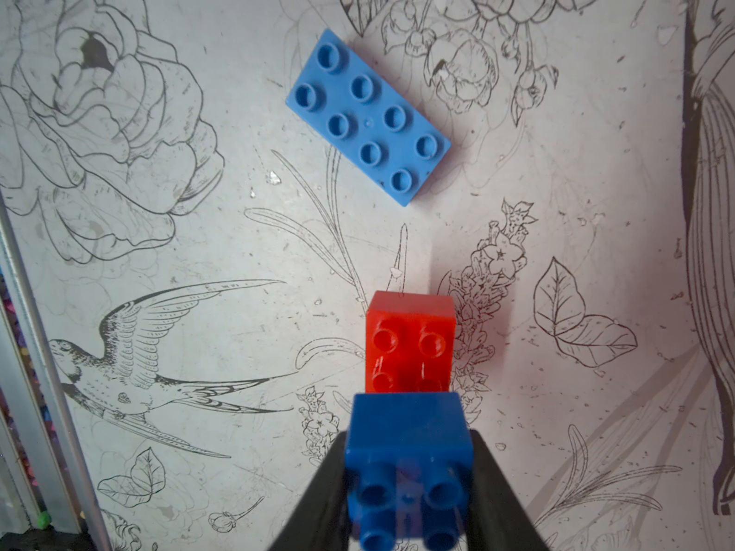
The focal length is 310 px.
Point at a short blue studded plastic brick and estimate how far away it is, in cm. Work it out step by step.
Location: (342, 99)
Edges: (338, 149), (392, 88)
Span in the image = sqrt((392 - 338)**2 + (149 - 88)**2) = 81 px
Real span ~ 3.1 cm
Depth = focal length * real span / span in the image = 310 * 3.1 / 81 = 11.9 cm
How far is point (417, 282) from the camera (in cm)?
16.5
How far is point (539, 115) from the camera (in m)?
0.14
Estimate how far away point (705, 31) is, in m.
0.13
